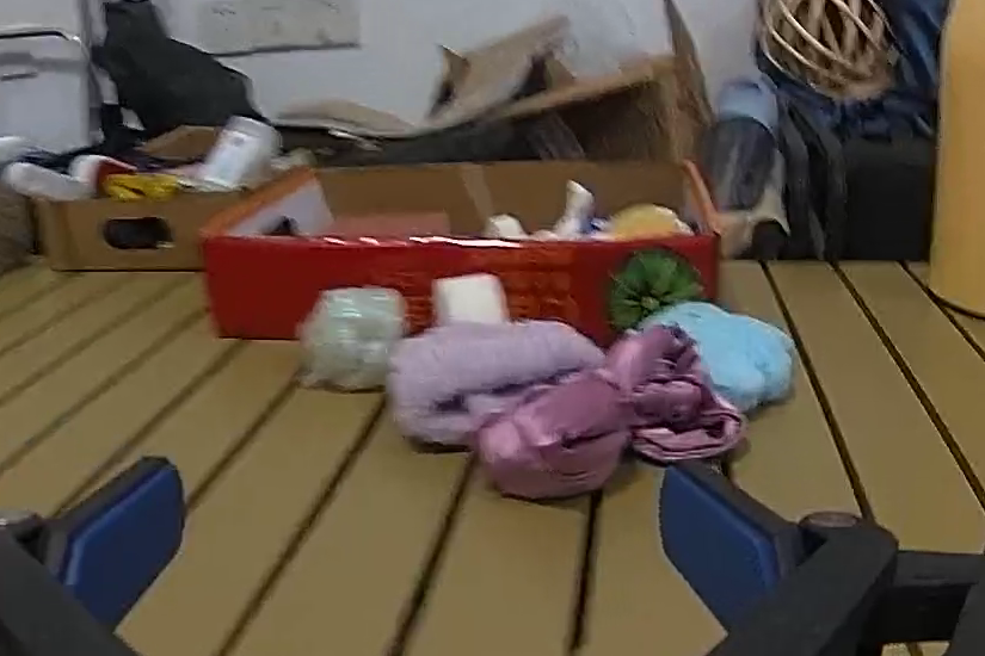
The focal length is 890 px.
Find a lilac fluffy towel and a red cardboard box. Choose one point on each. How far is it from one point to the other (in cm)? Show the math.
Lilac fluffy towel: pixel (482, 375), depth: about 42.8 cm
Red cardboard box: pixel (345, 265), depth: about 55.0 cm
Gap in the image plane: about 9.4 cm
Depth gap = 55.0 - 42.8 = 12.2 cm
Straight-line distance = sqrt(gap in the image plane^2 + depth gap^2) = sqrt(9.4^2 + 12.2^2) = 15.4 cm
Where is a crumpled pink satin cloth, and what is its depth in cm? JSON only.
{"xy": [579, 414], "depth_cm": 36.4}
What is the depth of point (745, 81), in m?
0.86
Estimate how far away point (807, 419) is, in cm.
42.1
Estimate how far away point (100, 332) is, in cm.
62.1
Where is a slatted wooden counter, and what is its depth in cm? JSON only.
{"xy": [303, 475], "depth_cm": 40.9}
